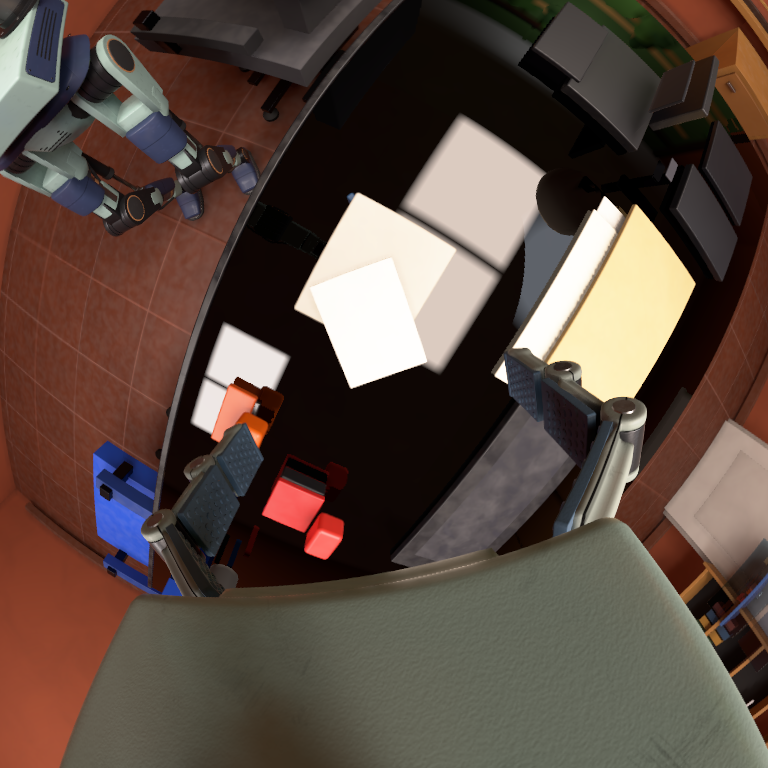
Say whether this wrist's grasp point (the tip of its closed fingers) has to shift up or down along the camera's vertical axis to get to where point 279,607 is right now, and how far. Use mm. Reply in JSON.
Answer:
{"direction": "down", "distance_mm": 21}

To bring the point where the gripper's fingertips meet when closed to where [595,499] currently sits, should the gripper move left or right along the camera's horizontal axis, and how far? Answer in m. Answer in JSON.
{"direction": "right", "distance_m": 0.055}

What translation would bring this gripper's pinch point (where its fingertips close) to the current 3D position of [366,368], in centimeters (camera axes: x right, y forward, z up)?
(-1.5, 19.7, 3.0)

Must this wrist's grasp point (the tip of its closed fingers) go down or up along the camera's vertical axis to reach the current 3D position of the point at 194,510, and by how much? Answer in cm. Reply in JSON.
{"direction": "down", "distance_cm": 3.6}

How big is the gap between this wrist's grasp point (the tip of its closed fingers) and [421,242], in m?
0.223

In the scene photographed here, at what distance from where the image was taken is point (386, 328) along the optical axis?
351 millimetres

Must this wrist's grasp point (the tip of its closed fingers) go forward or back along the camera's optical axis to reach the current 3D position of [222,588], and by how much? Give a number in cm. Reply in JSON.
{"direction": "back", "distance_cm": 8.2}

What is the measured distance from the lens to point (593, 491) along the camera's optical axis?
0.215 feet

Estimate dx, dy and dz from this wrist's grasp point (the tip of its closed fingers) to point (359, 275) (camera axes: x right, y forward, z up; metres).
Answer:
(-0.021, 0.160, 0.123)

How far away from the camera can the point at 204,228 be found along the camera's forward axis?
1074 millimetres

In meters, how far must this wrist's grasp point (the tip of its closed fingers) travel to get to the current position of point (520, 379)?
0.073

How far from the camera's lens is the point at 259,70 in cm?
50.6

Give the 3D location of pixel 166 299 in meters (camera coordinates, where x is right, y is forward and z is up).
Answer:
(-0.901, 1.163, 0.350)

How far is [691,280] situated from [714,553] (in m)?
2.208

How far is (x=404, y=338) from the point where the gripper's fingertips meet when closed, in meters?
0.198

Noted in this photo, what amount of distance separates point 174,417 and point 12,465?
291.0 cm

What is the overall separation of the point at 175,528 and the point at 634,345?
0.640 metres

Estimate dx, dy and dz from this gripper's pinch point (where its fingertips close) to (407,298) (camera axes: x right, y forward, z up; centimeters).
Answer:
(2.9, 17.3, 10.2)

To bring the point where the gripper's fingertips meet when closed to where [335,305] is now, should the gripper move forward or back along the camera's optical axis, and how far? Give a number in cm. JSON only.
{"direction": "forward", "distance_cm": 17.0}

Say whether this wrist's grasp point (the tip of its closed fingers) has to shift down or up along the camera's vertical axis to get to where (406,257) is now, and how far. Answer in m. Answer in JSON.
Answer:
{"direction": "up", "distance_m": 0.142}
